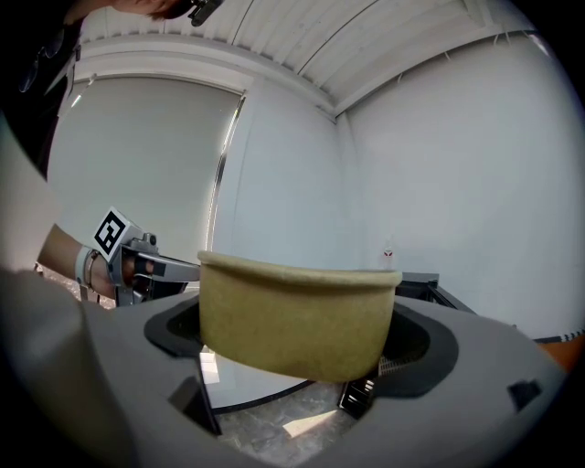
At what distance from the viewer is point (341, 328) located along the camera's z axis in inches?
2.20

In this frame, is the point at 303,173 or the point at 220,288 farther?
the point at 303,173

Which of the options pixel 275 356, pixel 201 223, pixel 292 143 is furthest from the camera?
pixel 292 143

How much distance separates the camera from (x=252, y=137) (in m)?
0.789

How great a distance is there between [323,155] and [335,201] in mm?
436

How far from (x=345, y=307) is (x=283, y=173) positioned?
3.100 feet

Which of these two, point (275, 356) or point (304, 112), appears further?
point (304, 112)

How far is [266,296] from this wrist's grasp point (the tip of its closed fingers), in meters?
0.053

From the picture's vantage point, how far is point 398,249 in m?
0.830

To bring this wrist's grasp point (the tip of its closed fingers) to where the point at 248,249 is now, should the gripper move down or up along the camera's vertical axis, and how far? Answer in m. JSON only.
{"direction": "down", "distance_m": 0.047}

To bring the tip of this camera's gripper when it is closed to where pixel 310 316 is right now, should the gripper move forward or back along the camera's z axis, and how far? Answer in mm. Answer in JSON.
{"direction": "back", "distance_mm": 50}

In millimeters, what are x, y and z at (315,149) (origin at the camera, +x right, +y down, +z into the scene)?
(202, -716, 1104)

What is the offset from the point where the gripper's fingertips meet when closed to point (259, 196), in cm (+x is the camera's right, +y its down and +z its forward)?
(-19.1, -25.7, 68.0)

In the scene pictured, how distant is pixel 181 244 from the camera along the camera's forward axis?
2.295 feet

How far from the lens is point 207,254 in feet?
0.224

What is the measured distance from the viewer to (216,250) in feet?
1.994

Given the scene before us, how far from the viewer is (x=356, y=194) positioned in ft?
3.741

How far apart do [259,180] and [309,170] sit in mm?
442

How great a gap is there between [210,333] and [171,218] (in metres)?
0.929

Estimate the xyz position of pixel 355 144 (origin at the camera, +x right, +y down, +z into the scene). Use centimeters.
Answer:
(63.7, -87.8, 120.7)

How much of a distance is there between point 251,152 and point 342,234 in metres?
0.949

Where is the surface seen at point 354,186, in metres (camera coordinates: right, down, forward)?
(0.561, -0.409, 1.168)

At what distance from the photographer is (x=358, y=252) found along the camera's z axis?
107.9cm

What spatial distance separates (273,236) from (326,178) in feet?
2.310

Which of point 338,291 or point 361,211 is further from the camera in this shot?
point 361,211

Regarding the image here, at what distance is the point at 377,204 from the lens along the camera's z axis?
998 millimetres

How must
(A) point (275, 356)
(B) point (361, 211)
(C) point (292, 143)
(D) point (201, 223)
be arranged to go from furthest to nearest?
1. (B) point (361, 211)
2. (C) point (292, 143)
3. (D) point (201, 223)
4. (A) point (275, 356)
